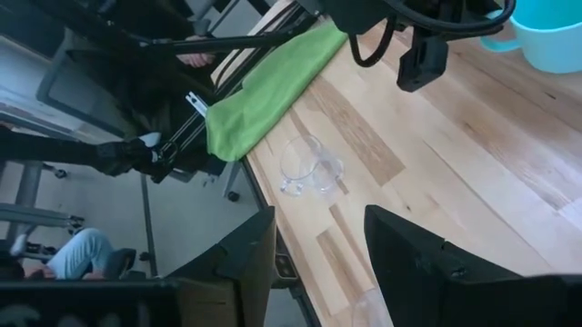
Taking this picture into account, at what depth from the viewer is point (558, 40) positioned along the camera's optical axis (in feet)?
0.92

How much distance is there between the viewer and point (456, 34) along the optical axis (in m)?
0.29

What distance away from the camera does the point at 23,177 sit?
2.94 meters

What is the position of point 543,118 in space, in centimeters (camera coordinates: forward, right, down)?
(34.9, 30.0, -5.5)

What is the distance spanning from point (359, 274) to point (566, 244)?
0.756 ft

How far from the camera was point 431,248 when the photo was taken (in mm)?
71

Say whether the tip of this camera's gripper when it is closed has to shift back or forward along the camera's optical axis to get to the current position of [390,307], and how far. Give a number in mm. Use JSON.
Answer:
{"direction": "back", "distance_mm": 22}

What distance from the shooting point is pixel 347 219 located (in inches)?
17.78

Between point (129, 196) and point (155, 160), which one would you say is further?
point (129, 196)

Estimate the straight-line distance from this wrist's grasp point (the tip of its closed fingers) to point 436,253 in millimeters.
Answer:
47

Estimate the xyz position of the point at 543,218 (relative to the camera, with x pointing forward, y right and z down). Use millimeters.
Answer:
(318, 274, 58)

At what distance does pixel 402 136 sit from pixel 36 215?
3271mm

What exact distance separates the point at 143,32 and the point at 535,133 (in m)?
1.19

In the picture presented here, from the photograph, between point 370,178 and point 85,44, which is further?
point 85,44

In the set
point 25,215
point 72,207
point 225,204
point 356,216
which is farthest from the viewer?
point 72,207

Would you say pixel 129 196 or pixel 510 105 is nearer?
pixel 510 105

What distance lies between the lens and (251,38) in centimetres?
62.8

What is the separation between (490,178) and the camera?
36.0 cm

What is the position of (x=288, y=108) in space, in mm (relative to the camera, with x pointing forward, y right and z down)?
(609, -6, -116)

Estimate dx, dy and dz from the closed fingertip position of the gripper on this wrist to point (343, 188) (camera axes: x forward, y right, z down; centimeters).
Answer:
(36.4, 7.2, 1.9)

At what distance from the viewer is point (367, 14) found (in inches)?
8.72

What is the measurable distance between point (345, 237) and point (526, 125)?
27.3cm

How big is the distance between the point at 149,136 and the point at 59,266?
37.91 inches

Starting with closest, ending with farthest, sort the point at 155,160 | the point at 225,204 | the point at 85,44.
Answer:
the point at 155,160
the point at 85,44
the point at 225,204

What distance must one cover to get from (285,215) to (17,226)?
123.22 inches

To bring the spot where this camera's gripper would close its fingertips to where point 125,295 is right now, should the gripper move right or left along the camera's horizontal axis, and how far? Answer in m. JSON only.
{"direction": "left", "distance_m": 0.031}

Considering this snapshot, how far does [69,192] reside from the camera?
354.8 centimetres
